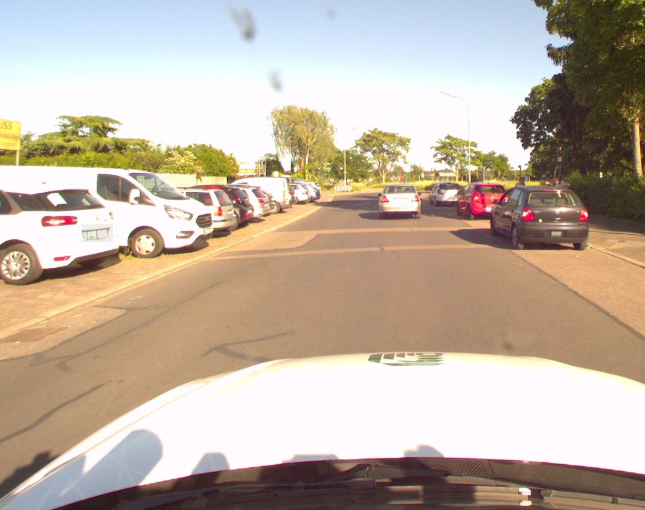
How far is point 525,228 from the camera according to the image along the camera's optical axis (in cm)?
946

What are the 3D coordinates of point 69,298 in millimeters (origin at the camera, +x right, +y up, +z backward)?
(-3637, -554, -7677)

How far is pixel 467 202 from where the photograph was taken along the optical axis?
17518mm

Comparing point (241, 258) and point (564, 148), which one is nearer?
point (241, 258)

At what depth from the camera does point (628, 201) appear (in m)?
13.9

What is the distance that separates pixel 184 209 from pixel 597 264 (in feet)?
29.1

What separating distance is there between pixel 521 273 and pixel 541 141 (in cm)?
4446

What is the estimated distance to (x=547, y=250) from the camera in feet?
31.7

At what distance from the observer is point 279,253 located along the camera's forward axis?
11093 millimetres

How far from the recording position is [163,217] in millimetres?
10421

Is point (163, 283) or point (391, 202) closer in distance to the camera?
point (163, 283)

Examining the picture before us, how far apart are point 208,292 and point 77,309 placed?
5.49 feet

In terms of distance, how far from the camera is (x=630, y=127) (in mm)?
20312

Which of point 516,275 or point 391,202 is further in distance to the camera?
point 391,202

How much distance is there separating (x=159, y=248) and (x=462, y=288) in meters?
6.71

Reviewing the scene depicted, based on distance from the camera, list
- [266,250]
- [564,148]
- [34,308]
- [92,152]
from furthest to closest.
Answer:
[564,148] → [92,152] → [266,250] → [34,308]

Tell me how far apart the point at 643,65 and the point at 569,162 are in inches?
861

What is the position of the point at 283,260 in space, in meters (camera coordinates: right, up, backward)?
(-0.73, -0.07, -10.02)

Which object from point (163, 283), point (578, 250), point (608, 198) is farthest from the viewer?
point (608, 198)

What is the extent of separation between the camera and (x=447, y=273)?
24.9 ft

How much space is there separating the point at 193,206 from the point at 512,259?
7434 millimetres

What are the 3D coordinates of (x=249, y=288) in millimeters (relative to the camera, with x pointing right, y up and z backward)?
(-1045, -464, -7483)

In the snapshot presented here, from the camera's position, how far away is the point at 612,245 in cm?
1001
